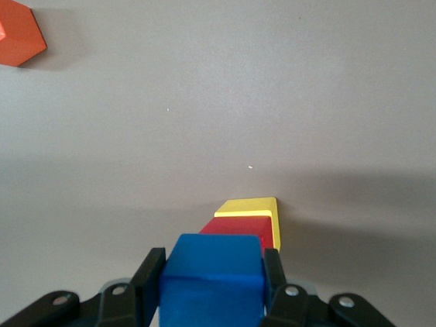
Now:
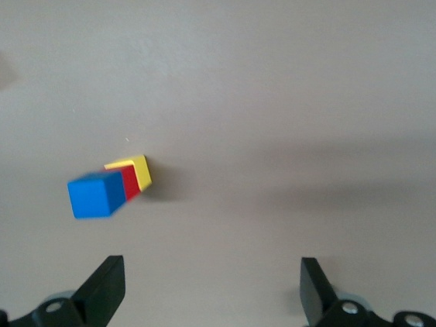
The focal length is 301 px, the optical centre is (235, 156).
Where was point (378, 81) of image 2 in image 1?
out of view
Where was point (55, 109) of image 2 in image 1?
[139, 104]
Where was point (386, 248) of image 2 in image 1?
out of view
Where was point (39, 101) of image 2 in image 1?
[117, 88]
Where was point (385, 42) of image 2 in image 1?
out of view
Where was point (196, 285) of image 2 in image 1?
out of view
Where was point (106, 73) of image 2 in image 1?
[232, 49]
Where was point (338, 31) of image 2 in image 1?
out of view
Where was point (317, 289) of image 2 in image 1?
on the gripper
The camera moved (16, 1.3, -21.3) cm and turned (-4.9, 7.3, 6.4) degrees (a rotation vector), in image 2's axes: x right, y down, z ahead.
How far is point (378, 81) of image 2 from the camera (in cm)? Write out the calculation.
In image 1: out of view, so can't triangulate
Depth by eye ≈ 45.7 cm
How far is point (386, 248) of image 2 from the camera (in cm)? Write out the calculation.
In image 1: out of view, so can't triangulate
Depth by eye ≈ 51.1 cm
